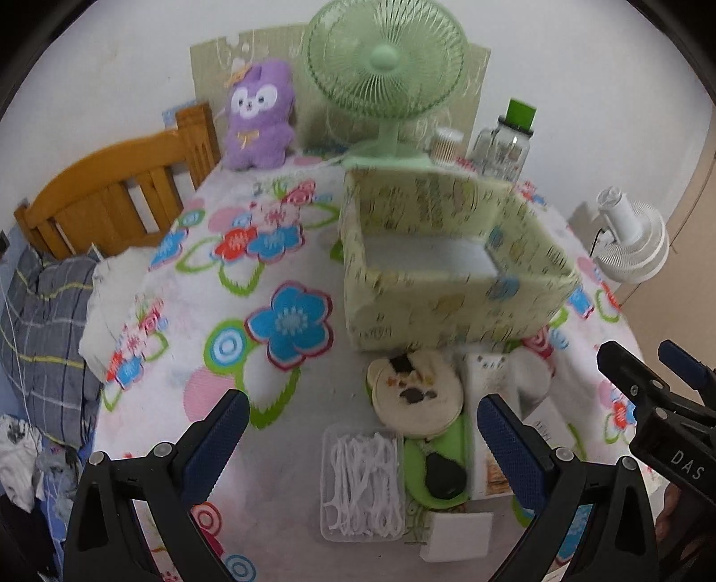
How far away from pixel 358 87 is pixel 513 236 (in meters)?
0.265

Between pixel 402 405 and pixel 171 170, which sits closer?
pixel 402 405

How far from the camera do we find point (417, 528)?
0.516 ft

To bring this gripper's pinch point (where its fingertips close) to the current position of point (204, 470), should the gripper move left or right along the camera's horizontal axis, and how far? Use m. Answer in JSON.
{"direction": "left", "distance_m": 0.049}

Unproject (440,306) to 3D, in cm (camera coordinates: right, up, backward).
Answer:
(5.4, 0.4, -18.3)

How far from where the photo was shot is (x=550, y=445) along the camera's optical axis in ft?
0.555

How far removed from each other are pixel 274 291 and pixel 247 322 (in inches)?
1.73

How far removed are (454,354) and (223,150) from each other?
0.595m

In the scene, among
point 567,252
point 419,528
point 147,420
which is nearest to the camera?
point 419,528

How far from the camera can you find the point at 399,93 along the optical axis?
265mm

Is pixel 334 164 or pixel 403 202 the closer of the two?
pixel 403 202

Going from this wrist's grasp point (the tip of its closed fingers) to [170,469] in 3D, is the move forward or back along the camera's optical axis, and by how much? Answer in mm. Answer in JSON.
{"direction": "back", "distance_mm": 75}

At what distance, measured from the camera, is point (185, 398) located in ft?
0.665

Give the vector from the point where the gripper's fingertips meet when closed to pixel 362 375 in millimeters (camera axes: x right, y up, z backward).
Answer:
(1, -19, -100)

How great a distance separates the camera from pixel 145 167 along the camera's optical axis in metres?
0.423

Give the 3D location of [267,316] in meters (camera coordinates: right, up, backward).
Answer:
(-0.092, -0.004, -0.258)

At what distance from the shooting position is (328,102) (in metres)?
0.303

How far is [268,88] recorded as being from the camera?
337 millimetres

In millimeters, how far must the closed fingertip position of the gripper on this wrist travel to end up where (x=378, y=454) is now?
87

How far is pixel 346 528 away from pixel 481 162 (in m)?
0.604

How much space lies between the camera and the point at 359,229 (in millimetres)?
191

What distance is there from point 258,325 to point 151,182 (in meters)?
0.565

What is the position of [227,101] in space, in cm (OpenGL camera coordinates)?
(-24.9, 39.3, -35.3)

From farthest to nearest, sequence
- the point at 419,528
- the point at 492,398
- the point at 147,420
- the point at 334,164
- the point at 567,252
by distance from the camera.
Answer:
the point at 334,164
the point at 567,252
the point at 147,420
the point at 419,528
the point at 492,398

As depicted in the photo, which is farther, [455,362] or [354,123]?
[354,123]

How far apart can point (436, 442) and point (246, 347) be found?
18.4 centimetres

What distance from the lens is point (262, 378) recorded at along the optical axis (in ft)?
0.728
